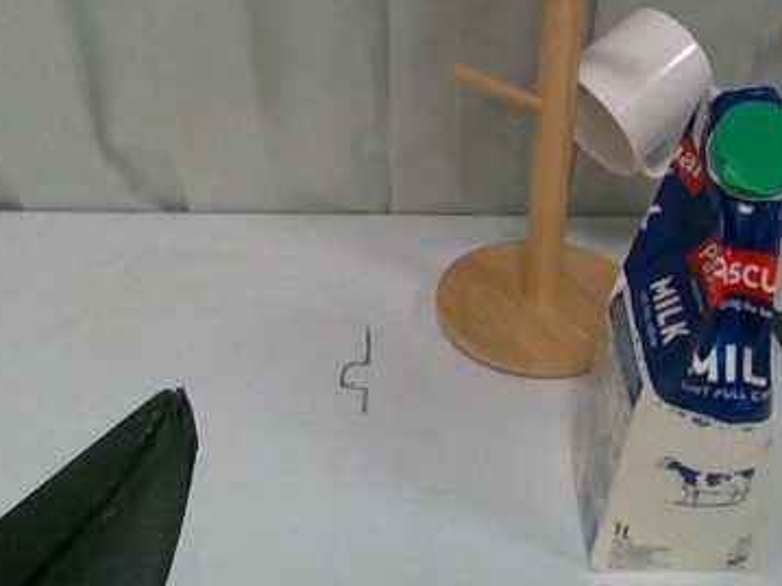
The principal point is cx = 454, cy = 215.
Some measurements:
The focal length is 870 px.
Q1. Starting at the gripper's fingertips, how far do you go along each camera axis (x right, y down, z forward) to get to the cup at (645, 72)? Answer in centimetres as x, y, z.
A1. (9.2, -9.7, 35.8)

